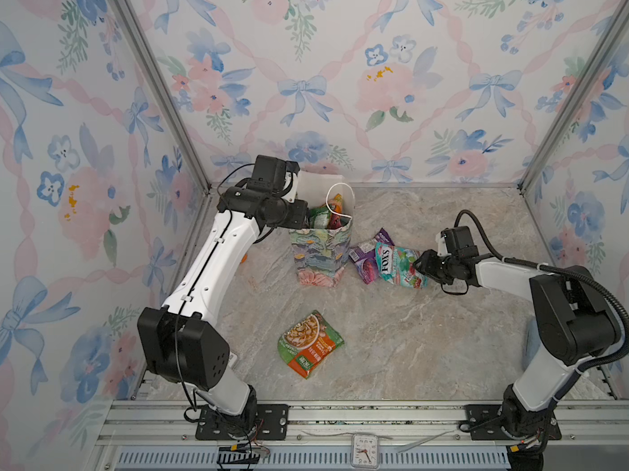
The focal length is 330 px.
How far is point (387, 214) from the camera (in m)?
1.16
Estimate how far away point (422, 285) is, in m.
0.95
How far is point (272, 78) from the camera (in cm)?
95.7
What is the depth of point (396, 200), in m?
1.20
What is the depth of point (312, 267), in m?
0.92
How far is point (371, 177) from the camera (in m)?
1.25
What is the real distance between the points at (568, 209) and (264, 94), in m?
1.00
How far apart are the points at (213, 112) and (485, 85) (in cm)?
82.6
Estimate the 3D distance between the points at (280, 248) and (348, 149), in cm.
41.1
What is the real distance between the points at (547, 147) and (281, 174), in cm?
92.6
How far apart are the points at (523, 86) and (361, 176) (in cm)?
58.5
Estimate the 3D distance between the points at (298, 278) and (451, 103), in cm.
70.0
